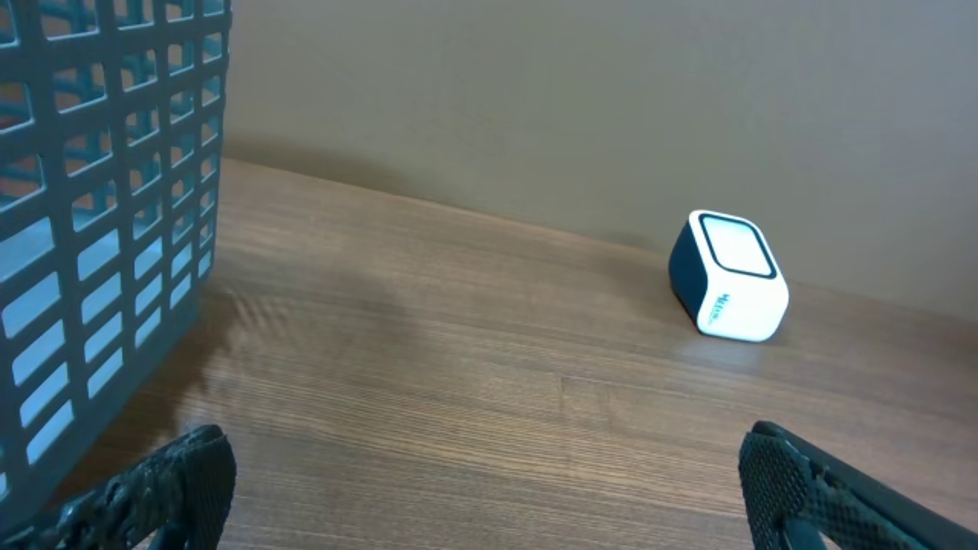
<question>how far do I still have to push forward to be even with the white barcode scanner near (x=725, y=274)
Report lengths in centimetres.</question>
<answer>Ignoring sideways offset, the white barcode scanner near (x=725, y=274) is ahead of the fingertips along the approach axis by 35.5cm.</answer>
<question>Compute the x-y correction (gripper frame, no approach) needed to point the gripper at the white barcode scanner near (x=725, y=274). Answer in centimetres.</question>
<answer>In gripper coordinates, pointing the fingers straight at the white barcode scanner near (x=725, y=274) calls for a shift of 22.2cm to the right and 13.4cm down.</answer>
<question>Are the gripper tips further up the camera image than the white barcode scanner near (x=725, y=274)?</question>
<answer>No.</answer>
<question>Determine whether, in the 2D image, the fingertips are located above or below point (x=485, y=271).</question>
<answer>The fingertips appear below point (x=485, y=271) in the 2D image.</answer>
